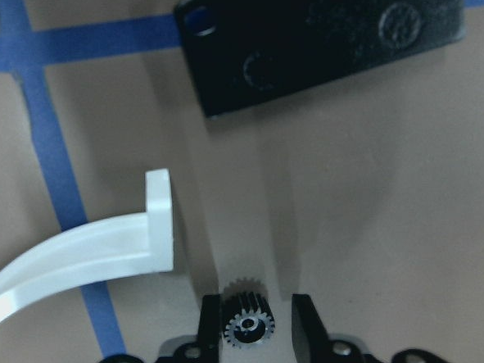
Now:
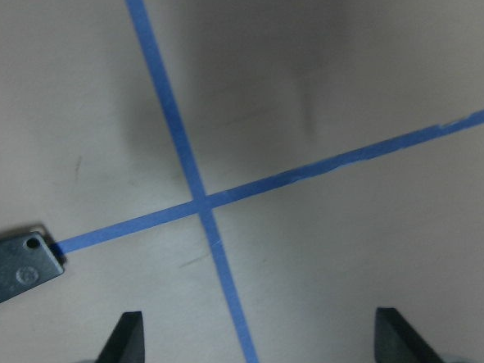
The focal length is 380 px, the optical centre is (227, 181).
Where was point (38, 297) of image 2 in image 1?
[361, 100]
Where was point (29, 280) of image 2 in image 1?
[398, 41]
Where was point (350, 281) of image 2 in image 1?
out of view
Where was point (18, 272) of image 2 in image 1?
[386, 15]
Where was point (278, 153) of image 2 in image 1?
out of view
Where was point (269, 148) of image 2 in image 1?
out of view
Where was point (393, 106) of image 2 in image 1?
out of view
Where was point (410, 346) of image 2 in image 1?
on the gripper
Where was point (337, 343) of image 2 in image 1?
out of view
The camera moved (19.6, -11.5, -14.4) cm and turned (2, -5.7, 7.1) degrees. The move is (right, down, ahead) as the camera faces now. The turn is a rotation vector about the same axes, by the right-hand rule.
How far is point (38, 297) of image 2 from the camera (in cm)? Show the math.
Same point in image 1: (361, 100)
Lens distortion: small
Without the rotation = (361, 100) rotated by (-2, 5.7, -7.1) degrees = (393, 92)
Shift in x = 393 − 38 = 355 px
Pixels from centre = 393 − 227 = 166 px
Depth = (focal length × move right − pixels from centre × move ahead) / shift = (380 × 19.6 − 166 × (-14.4)) / 355 = (7448 − (-2390.4)) / 355 = 9838.4 / 355 = 27.7 cm
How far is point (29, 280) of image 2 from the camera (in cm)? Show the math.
Same point in image 1: (398, 41)
Lens distortion: small
Without the rotation = (398, 41) rotated by (-2, 5.7, -7.1) degrees = (424, 26)
Shift in x = 424 − 29 = 395 px
Pixels from centre = 424 − 227 = 197 px
Depth = (focal length × move right − pixels from centre × move ahead) / shift = (380 × 19.6 − 197 × (-14.4)) / 395 = (7448 − (-2836.8)) / 395 = 10284.8 / 395 = 26.0 cm
